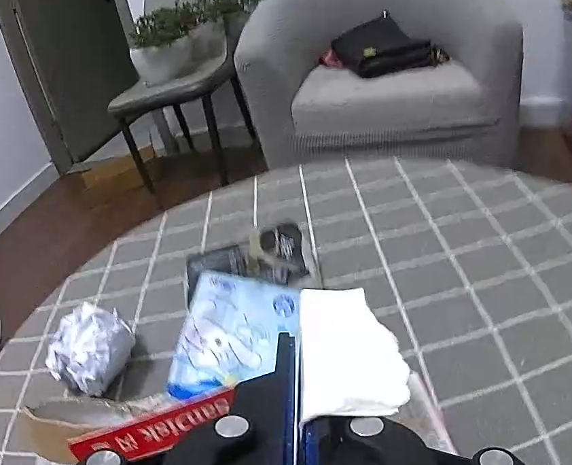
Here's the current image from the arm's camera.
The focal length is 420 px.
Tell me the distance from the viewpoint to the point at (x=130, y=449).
Looks like 135 mm.
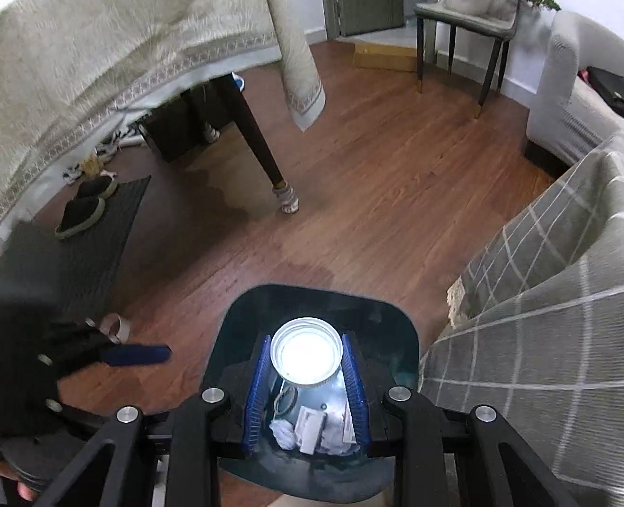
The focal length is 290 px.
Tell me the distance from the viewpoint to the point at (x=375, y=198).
Looks like 785 mm.
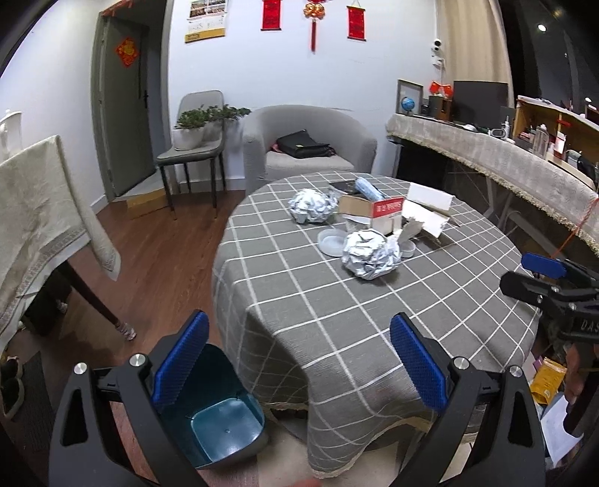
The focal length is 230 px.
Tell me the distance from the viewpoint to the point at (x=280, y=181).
Looks like 426 mm.
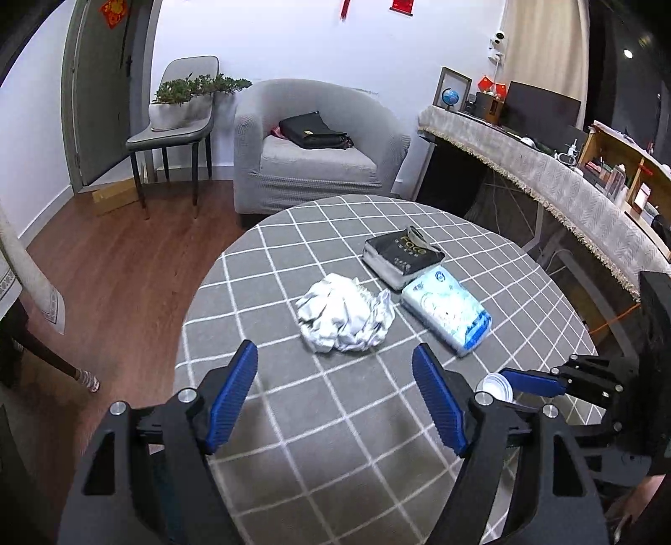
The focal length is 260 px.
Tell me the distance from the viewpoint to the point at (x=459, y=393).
Looks like 78 mm.
